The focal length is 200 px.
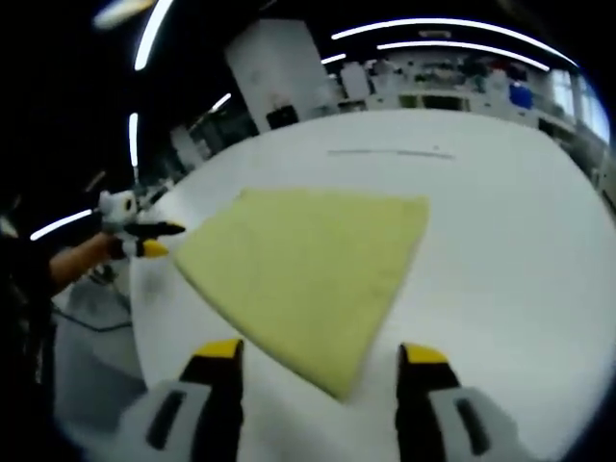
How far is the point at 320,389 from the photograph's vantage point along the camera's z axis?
0.116 metres

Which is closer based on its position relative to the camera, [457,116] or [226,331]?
[226,331]

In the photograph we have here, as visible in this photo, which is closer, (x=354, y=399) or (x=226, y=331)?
(x=354, y=399)

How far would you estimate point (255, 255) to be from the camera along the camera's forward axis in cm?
24.0

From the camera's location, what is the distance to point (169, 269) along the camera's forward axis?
1.035 feet

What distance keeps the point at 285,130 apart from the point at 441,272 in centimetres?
98.8

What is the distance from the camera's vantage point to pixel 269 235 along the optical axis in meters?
0.260

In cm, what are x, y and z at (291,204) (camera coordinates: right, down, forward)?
(-3.7, -6.6, 29.8)

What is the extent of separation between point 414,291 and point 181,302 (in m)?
0.285

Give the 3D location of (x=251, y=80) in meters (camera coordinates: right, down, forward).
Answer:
(-0.964, -2.535, 2.158)

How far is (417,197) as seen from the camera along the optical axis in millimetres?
216

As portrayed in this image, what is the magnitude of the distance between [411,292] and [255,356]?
0.139 m

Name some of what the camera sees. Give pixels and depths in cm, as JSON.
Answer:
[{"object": "garment", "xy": [308, 255], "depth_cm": 21.0}]

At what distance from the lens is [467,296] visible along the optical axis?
4.74 inches

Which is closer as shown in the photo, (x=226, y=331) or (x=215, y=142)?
(x=226, y=331)

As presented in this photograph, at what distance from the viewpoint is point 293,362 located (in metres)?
0.138

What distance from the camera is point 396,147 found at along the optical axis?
0.327 metres

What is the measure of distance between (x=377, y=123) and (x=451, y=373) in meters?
0.612
